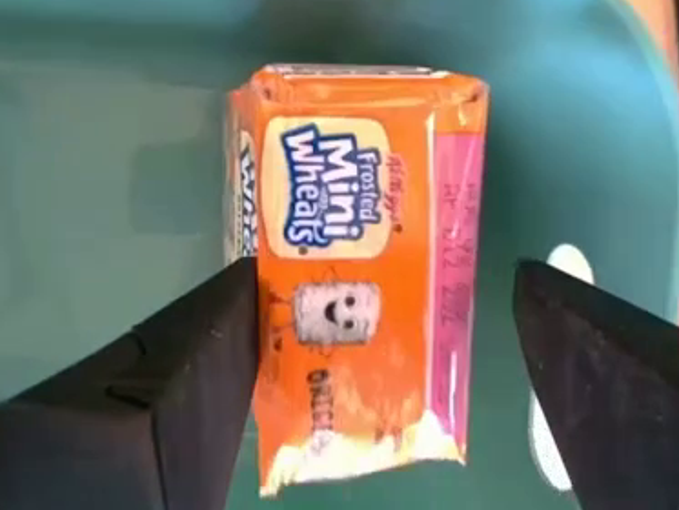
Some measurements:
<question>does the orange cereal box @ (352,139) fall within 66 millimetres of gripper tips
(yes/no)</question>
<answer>Yes.</answer>
